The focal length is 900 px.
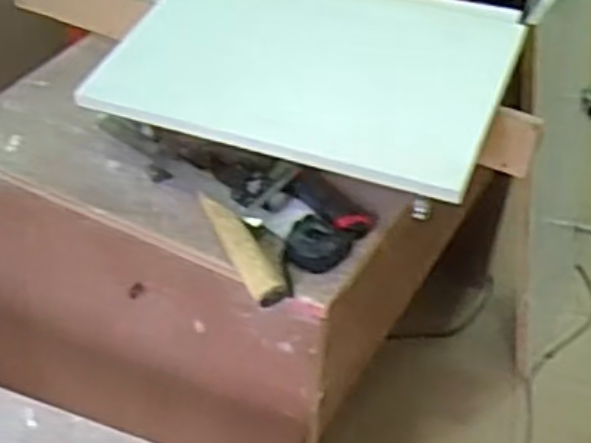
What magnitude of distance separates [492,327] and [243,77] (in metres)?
0.98

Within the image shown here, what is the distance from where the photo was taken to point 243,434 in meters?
1.25

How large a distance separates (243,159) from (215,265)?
5.54 inches

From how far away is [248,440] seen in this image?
1255 millimetres

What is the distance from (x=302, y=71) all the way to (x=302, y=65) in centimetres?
1.0

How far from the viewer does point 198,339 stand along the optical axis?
1.17 meters

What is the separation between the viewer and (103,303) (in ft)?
4.04

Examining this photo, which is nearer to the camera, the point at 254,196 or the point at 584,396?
the point at 254,196

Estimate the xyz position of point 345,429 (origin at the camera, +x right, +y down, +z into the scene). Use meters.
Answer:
(0.097, 0.404, 1.760)

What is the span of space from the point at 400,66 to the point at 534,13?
1.473ft

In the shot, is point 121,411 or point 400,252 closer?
point 400,252

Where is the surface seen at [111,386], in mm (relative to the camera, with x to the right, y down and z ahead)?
(-281, 252, 1374)

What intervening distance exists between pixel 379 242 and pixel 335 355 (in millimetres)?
150

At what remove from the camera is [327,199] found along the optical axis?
3.697ft

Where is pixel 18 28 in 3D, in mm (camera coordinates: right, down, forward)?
(-652, -454, 2106)

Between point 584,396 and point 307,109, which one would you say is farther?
point 584,396

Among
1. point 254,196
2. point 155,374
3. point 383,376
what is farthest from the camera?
point 383,376

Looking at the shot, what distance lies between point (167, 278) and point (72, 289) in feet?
0.60

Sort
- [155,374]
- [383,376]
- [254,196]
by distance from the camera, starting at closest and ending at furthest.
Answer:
1. [254,196]
2. [155,374]
3. [383,376]

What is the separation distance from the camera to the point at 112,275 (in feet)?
3.86

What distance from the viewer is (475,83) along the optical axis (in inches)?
43.14

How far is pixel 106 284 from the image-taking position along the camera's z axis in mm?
1194

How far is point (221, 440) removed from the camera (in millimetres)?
1289
